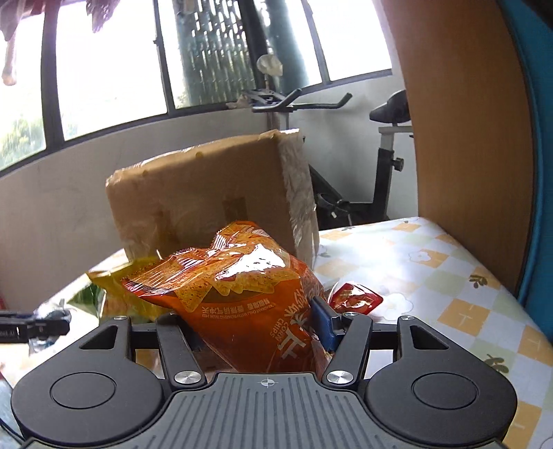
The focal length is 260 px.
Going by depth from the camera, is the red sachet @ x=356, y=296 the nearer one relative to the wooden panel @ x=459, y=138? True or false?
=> true
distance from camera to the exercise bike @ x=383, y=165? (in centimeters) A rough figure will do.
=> 91cm
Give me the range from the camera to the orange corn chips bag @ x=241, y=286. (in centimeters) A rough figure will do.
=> 10cm
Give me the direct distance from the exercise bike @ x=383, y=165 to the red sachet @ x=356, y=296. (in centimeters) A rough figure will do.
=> 79cm
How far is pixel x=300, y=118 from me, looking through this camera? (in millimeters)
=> 1463mm
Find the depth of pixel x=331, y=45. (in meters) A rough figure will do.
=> 1.21m
